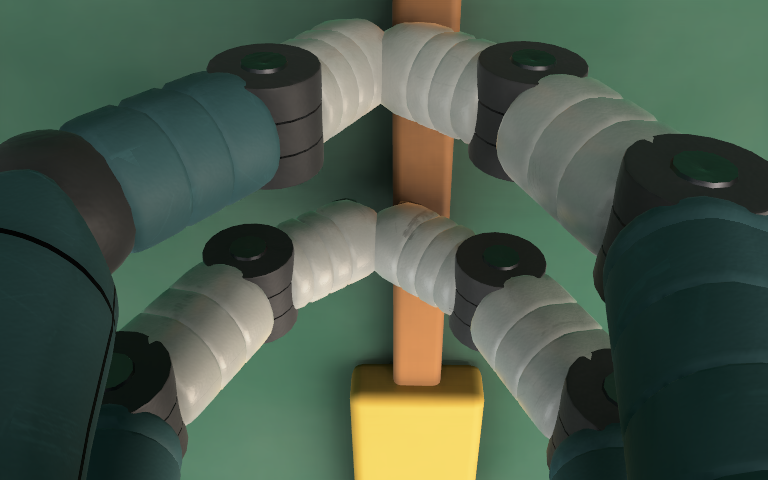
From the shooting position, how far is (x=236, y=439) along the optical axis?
0.694 feet

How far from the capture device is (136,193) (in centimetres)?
8.4

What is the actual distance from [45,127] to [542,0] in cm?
10.4

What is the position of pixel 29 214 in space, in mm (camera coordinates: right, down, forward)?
(-34, -2, 69)

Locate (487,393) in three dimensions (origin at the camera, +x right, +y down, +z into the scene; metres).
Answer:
(0.028, 0.042, 0.196)

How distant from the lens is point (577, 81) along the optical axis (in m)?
0.098

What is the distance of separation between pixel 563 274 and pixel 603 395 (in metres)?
0.071

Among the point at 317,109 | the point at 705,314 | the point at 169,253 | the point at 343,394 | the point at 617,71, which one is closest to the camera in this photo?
the point at 705,314

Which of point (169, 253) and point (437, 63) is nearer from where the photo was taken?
point (437, 63)

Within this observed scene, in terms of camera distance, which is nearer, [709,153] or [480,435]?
[709,153]

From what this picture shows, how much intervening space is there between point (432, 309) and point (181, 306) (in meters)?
0.068

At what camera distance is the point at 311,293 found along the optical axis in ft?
0.435

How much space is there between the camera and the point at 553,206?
9.5 cm

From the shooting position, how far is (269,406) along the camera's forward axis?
0.663ft

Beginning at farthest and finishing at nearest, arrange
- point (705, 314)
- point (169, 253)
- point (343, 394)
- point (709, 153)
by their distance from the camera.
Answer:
point (343, 394) > point (169, 253) > point (709, 153) > point (705, 314)

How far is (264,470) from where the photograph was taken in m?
0.220

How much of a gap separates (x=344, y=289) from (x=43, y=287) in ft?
0.374

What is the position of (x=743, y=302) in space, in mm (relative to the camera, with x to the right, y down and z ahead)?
(31, 5, 61)

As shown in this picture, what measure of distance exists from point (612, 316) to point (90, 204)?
0.187 feet

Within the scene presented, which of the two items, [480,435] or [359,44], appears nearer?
[359,44]

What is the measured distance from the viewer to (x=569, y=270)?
0.170 meters

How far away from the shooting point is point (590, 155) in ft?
0.288

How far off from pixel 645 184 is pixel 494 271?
49mm
